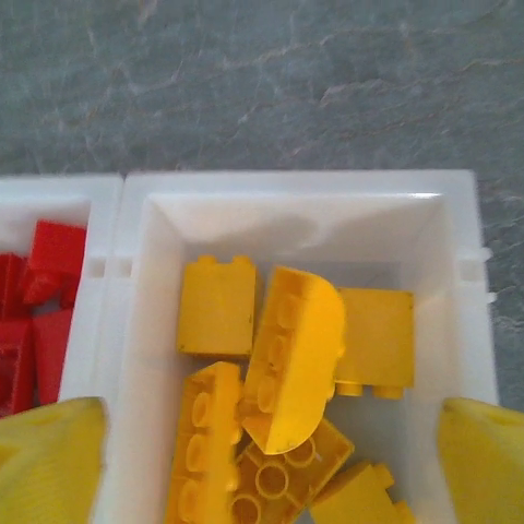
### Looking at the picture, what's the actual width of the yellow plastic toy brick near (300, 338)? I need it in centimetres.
Roughly 3.1 cm.

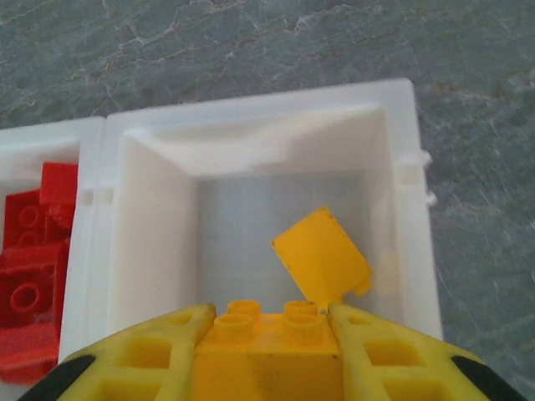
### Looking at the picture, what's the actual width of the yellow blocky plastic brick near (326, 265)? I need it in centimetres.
Roughly 3.2 cm.

